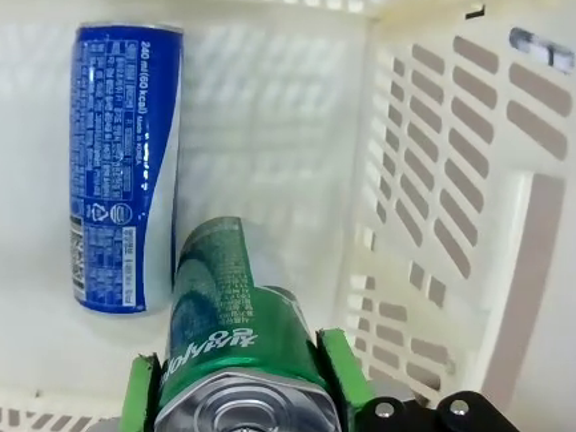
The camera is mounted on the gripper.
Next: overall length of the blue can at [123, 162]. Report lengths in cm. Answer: around 12.8 cm
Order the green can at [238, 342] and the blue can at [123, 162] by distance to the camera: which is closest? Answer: the green can
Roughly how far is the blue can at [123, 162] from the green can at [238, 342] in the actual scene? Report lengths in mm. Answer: around 109 mm
